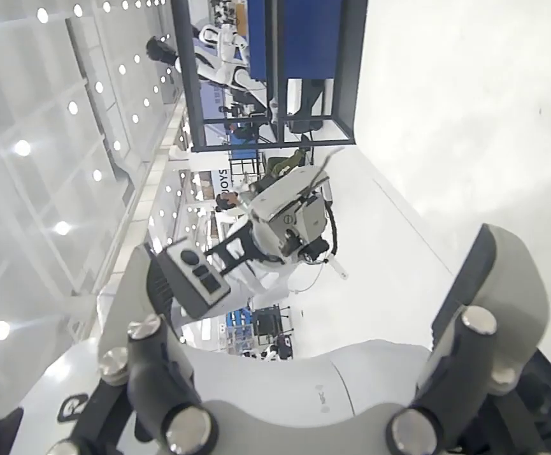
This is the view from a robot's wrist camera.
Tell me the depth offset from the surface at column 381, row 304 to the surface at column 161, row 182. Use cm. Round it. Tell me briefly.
About 337 centimeters further away.

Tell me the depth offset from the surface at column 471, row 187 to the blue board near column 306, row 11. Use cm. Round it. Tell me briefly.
About 97 centimeters further away.

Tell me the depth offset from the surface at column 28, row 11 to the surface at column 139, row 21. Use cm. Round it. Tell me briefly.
About 157 centimeters further away.

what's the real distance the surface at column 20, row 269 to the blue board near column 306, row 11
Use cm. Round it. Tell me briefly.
Around 385 centimeters.

